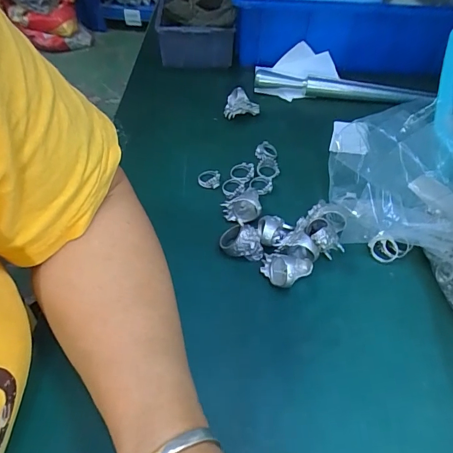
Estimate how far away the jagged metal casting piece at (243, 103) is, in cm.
42.2
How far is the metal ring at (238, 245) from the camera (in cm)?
31.5
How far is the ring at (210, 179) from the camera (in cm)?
37.0
